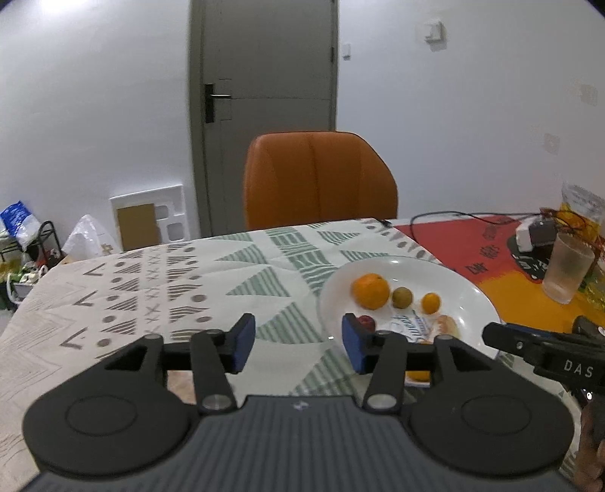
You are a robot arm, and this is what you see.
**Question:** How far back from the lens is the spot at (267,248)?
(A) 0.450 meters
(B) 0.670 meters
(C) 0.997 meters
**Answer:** A

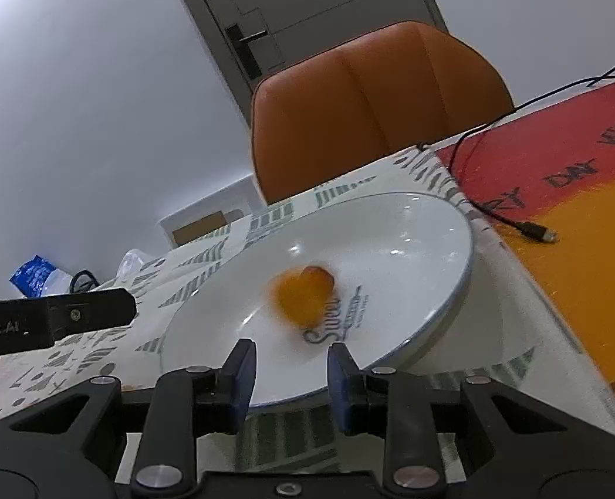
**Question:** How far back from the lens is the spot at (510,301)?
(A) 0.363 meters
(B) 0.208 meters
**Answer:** B

